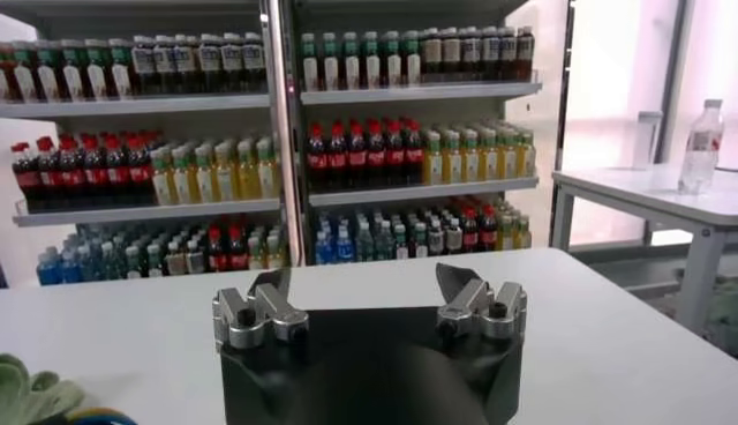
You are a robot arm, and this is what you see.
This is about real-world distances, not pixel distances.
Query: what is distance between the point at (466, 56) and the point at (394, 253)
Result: 0.76 m
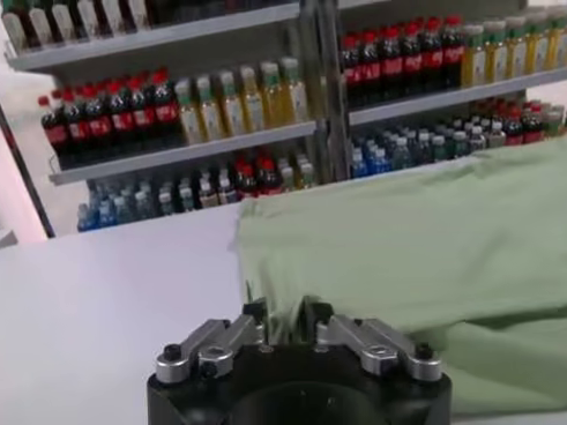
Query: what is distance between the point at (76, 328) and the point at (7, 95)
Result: 1.62 m
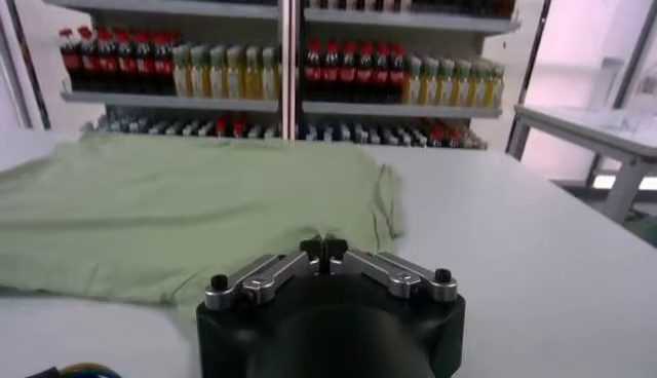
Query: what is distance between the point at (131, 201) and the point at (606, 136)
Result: 1.13 m
